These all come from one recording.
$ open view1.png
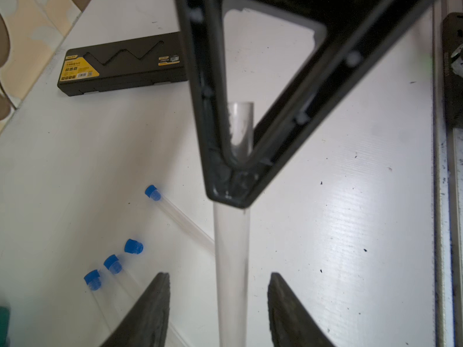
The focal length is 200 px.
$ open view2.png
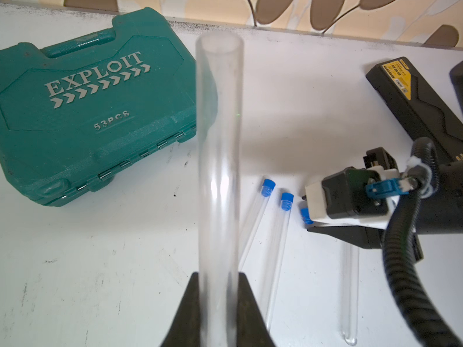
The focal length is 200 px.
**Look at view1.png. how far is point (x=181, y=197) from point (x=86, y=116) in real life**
24.0 cm

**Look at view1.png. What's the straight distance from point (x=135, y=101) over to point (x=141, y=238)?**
22.6 cm

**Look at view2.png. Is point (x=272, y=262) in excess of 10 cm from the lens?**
yep

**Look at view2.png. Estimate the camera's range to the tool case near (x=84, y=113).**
20.7 cm

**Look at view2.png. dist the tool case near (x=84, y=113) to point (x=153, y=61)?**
10.7 cm

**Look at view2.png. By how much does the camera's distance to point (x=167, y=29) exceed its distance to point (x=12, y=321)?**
9.4 cm

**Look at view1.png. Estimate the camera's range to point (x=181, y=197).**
27.8 cm

